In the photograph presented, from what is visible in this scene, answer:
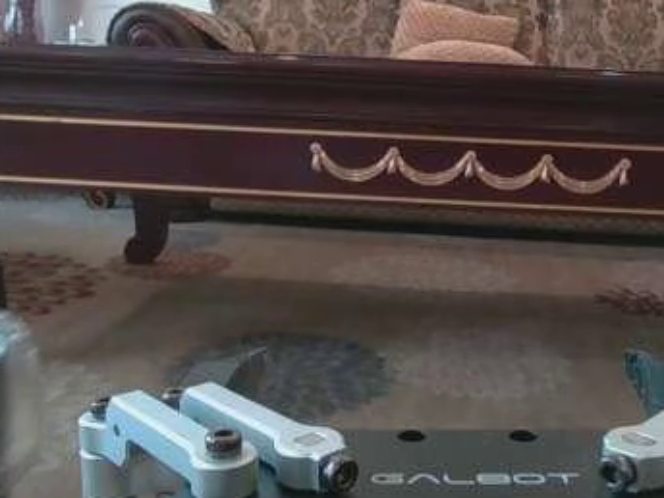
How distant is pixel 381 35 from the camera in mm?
2791

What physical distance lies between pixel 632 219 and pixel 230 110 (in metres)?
0.601

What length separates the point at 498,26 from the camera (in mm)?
2698

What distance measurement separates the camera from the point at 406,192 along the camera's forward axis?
1.091 m

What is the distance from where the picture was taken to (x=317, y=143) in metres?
1.091

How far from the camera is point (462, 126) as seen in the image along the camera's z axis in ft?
3.453

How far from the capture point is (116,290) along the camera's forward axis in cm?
171.3

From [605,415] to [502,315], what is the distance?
477 mm

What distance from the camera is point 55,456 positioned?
1.017 metres

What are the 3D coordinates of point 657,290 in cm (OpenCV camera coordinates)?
(79.2, 10.3, 178.3)

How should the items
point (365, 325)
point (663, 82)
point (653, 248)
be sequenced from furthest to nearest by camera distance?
point (653, 248) → point (365, 325) → point (663, 82)

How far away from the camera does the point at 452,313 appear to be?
1596mm

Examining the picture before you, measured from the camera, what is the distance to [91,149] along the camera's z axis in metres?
1.141

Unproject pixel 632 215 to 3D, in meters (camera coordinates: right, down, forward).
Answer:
(0.435, -0.048, 1.058)

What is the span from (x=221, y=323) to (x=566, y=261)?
1014 millimetres

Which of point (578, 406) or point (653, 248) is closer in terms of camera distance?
point (578, 406)

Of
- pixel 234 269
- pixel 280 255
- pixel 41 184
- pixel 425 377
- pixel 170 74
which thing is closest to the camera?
pixel 170 74

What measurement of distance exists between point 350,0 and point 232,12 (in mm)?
452

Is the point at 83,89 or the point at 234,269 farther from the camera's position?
the point at 234,269

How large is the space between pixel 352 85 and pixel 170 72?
25.5cm

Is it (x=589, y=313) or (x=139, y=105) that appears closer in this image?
(x=139, y=105)

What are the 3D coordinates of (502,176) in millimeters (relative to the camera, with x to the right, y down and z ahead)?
(246, -104, 1067)

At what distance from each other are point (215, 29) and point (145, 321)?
1.211 meters
